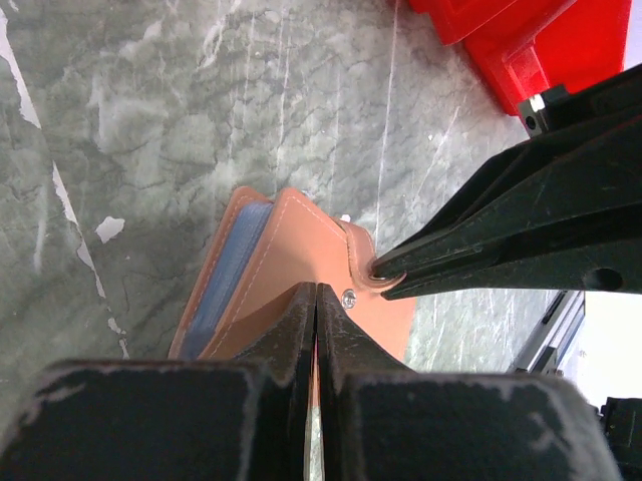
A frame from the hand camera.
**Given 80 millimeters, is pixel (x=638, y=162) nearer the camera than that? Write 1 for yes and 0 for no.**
0

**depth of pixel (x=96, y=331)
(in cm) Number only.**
12.3

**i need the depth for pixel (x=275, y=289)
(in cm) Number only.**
13.8

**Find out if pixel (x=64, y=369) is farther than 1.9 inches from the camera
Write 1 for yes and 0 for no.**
0

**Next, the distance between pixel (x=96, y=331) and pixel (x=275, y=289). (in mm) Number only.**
58

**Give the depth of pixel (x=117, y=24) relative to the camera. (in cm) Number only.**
12.0

